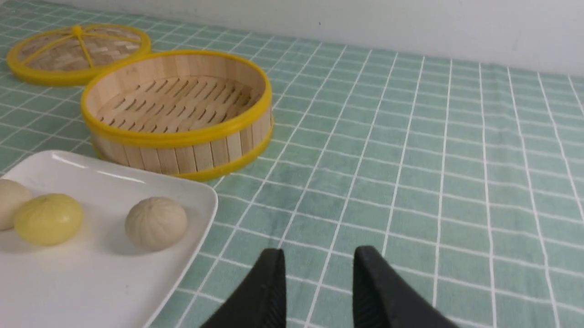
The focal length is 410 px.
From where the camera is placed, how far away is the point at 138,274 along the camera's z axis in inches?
14.21

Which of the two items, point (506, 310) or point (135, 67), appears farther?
point (135, 67)

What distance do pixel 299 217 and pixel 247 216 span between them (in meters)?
0.053

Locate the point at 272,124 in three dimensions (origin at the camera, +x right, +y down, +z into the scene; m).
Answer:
(-0.037, -0.061, 0.538)

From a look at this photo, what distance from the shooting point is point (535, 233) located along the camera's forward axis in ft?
1.352

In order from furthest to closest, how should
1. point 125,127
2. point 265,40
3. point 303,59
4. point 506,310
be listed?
1. point 265,40
2. point 303,59
3. point 125,127
4. point 506,310

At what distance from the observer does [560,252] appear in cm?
39.3

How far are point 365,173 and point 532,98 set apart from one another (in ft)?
1.089

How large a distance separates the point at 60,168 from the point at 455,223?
42.3cm

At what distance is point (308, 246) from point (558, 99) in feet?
1.589

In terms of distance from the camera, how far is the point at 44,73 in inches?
24.80

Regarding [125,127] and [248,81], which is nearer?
[125,127]

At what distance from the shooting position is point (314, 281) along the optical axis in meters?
0.364

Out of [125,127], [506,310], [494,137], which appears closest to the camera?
[506,310]

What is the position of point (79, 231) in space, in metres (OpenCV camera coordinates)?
(-0.213, 0.058, 0.400)

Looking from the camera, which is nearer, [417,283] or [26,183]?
[417,283]

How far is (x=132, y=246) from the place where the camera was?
384 millimetres

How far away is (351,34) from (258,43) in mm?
176

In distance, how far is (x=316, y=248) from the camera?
39.4 cm

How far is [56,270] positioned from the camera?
364mm

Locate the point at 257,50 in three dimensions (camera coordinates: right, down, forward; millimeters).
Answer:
(-79, -218, 749)

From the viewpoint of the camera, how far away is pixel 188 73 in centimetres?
60.7

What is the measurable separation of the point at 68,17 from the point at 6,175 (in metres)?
0.566
